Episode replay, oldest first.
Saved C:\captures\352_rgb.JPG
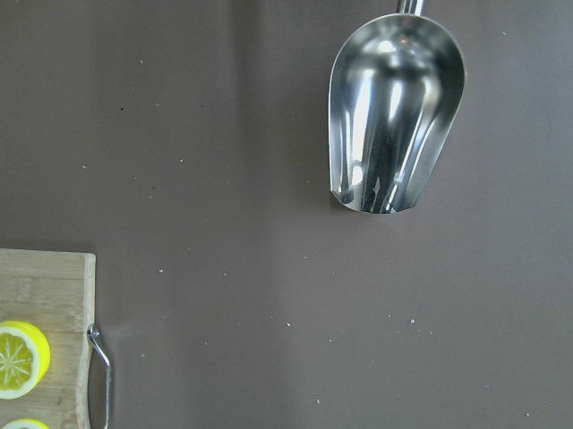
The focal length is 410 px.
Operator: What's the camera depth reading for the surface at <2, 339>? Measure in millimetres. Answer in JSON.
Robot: {"answer_mm": 332}
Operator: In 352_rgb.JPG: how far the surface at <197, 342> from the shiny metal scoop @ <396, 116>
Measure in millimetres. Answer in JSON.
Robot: {"answer_mm": 247}
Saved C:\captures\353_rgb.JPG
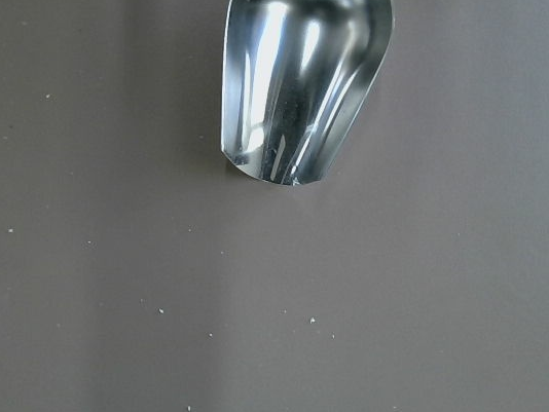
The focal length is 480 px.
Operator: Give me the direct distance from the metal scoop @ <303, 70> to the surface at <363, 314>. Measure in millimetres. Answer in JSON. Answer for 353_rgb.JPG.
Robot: {"answer_mm": 165}
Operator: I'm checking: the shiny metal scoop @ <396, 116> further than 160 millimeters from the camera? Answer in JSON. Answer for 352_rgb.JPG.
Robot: {"answer": true}
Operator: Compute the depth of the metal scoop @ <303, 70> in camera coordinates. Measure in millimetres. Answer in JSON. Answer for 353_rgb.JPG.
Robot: {"answer_mm": 290}
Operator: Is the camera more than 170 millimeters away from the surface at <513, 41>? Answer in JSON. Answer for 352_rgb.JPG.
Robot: {"answer": true}
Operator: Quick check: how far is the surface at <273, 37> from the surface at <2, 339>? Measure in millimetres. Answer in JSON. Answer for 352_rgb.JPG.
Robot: {"answer_mm": 332}
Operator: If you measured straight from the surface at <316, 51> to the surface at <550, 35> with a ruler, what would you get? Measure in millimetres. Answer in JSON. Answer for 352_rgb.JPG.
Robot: {"answer_mm": 189}
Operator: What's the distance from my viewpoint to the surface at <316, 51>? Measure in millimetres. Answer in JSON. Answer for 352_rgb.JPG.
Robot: {"answer_mm": 346}
